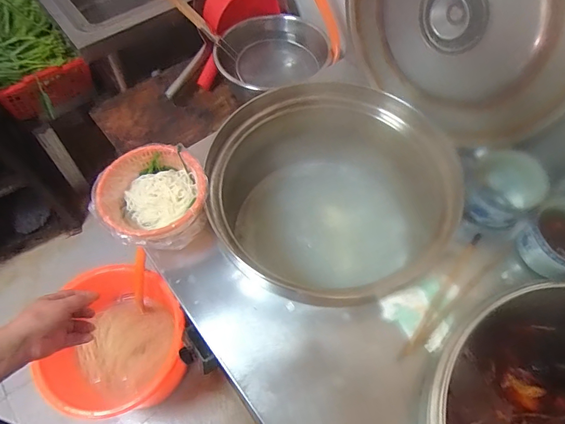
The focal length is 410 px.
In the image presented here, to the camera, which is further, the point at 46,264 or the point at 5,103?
the point at 46,264

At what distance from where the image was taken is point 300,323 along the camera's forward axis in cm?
66.5

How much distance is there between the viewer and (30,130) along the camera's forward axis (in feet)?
4.72

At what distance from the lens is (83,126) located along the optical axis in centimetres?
150.2

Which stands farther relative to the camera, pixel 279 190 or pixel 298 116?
pixel 279 190

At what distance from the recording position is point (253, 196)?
987 millimetres

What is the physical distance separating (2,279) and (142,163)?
4.683 ft

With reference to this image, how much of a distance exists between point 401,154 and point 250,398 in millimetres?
604

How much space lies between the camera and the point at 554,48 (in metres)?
0.60

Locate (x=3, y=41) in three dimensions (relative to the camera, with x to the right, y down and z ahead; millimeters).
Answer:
(-942, -574, 1387)

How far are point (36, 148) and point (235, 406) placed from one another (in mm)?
1150

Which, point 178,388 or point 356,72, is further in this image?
point 178,388

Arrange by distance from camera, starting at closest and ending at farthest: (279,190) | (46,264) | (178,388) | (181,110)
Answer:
(279,190)
(181,110)
(178,388)
(46,264)

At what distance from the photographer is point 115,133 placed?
110.4cm

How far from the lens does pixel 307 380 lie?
61.9cm

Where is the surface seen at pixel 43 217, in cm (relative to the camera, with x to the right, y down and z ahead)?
(-94.6, 2.2, 162.3)

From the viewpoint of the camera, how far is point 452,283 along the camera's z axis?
2.195 feet

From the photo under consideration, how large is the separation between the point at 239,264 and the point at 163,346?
2.564 ft

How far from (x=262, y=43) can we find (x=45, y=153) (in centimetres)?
94.4

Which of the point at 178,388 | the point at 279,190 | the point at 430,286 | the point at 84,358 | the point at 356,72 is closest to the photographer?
the point at 430,286

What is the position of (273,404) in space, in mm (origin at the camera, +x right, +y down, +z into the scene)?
(-13, 283, 602)

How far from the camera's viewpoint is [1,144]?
57.02 inches

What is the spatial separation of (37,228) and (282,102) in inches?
50.54
